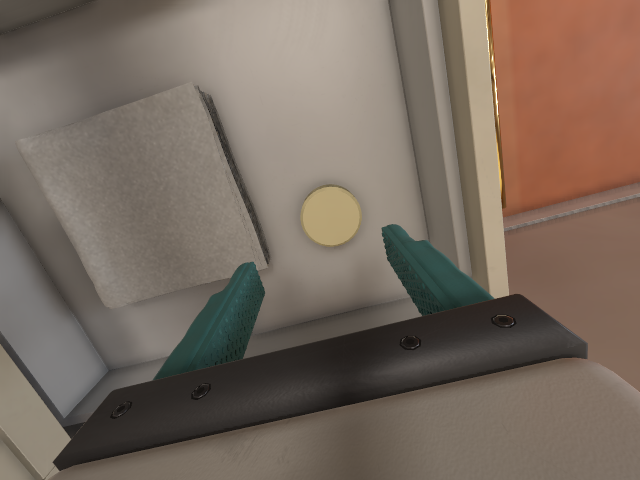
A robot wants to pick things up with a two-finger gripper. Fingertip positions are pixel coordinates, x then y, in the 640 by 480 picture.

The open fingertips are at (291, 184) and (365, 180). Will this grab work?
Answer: No

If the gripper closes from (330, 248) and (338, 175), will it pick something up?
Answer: Yes

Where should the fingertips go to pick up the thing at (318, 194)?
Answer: [[293, 220], [367, 206]]

